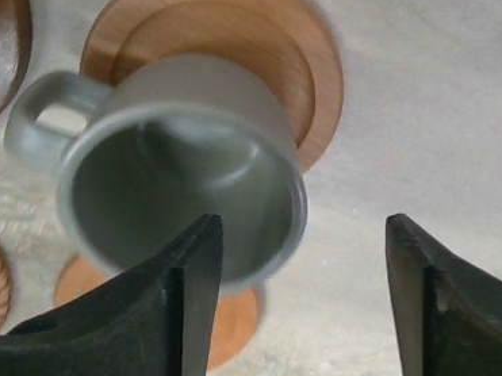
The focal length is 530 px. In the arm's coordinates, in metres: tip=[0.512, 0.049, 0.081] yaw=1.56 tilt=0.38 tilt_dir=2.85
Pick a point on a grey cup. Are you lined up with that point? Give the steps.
Grey cup: at (188, 139)
Spot straight below the gripper: (304, 222)
Gap right in the picture ≈ -0.035 m
Gap up in the picture ≈ 0.004 m
Picture right, in the arm's axes = (cos(yaw), sin(yaw)) = (cos(1.56), sin(1.56)) = (0.011, 1.000)
Picture up, in the arm's axes = (-sin(yaw), cos(yaw)) = (-1.000, 0.011)
Move = gap right · picture right + gap up · picture up = -0.035 · (0.011, 1.000) + 0.004 · (-1.000, 0.011) = (-0.004, -0.035) m
Target = tip + move = (0.512, 0.049) + (-0.004, -0.035) = (0.508, 0.014) m
Length of the move = √((-0.004)² + (-0.035)²) = 0.035 m
Lined up (within 0.02 m)? 0.035 ≥ 0.02, so no
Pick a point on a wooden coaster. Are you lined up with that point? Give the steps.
Wooden coaster: at (232, 11)
Spot straight below the gripper: (304, 222)
Gap right in the picture ≈ -0.017 m
Gap up in the picture ≈ 0.047 m
Picture right, in the arm's axes = (cos(yaw), sin(yaw)) = (cos(1.56), sin(1.56)) = (0.011, 1.000)
Picture up, in the arm's axes = (-sin(yaw), cos(yaw)) = (-1.000, 0.011)
Move = gap right · picture right + gap up · picture up = -0.017 · (0.011, 1.000) + 0.047 · (-1.000, 0.011) = (-0.047, -0.016) m
Target = tip + move = (0.512, 0.049) + (-0.047, -0.016) = (0.465, 0.033) m
Length of the move = √((-0.047)² + (-0.016)²) = 0.050 m
Lined up (within 0.02 m)? 0.050 ≥ 0.02, so no
